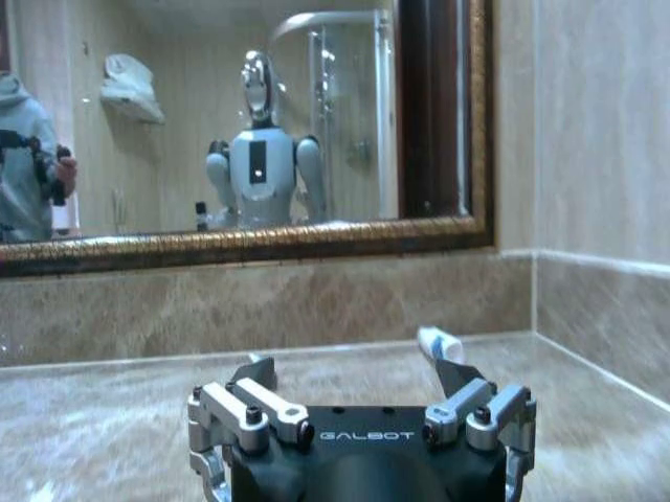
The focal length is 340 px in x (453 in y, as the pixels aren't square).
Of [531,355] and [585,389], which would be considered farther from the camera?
[531,355]

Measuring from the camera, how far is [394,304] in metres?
0.658

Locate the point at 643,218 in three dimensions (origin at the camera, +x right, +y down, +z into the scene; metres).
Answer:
(0.403, -0.041, 0.446)

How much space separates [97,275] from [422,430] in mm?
704

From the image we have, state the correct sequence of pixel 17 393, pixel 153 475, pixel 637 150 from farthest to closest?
pixel 17 393
pixel 637 150
pixel 153 475

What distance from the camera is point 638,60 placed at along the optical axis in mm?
452

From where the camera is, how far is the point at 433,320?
66.3 centimetres

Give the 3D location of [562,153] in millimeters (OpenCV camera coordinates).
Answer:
(396, -141, 595)

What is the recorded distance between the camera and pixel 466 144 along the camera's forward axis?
0.631 meters

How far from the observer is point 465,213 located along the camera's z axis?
2.134ft

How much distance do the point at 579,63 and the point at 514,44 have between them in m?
0.140

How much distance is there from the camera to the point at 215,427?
15.5 centimetres

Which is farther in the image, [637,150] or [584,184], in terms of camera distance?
[584,184]

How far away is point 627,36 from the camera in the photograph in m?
0.465

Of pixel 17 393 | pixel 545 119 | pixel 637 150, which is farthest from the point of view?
pixel 545 119

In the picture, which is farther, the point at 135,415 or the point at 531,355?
the point at 531,355

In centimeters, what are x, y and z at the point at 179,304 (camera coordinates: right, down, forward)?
(-30.1, 6.5, 64.5)

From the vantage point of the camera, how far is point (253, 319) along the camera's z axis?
2.135 feet

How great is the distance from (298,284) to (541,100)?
0.533 metres

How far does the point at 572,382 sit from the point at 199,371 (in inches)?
22.84

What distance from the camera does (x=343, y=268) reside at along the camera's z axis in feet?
2.137

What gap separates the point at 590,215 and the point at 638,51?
177mm

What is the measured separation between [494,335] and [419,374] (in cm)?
22.9
